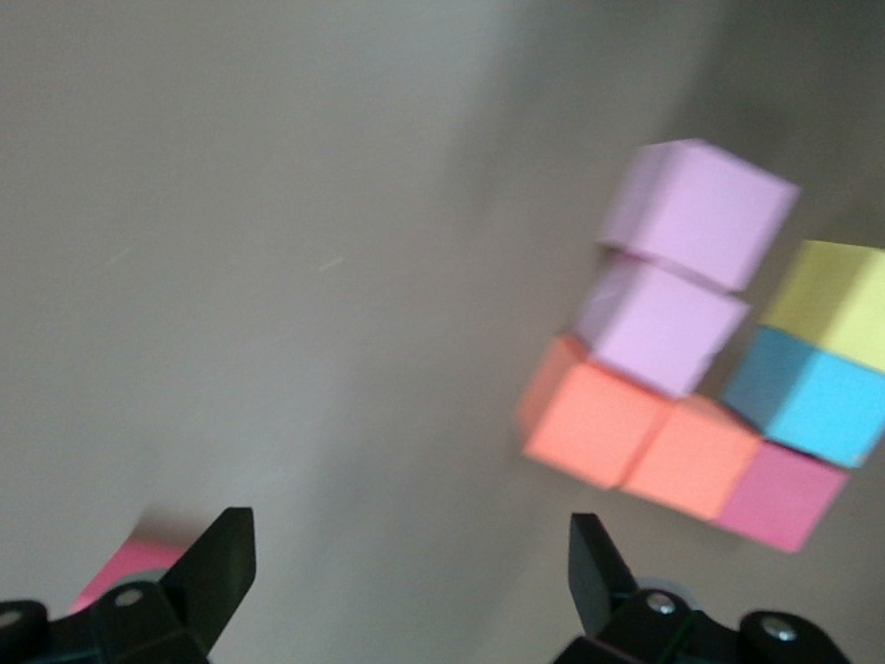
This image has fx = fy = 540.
Q1. Which is safer from a crop that removes the bottom part of the photo, the small matte pink foam cube at (x=696, y=208) or the pink block at (x=788, y=487)?
Options: the small matte pink foam cube | the pink block
A1. the small matte pink foam cube

Q2. Measuring the gap starting at the gripper and ending at the pink block at (x=788, y=487), which direction would the ruler point, from the camera's view, right or left?
Options: right | left
A2. right

Q3. Compared with panning right, does panning the camera left carry less or more chance of the pink block at (x=788, y=487) blocking the middle of the view?
Options: more | less
A3. less

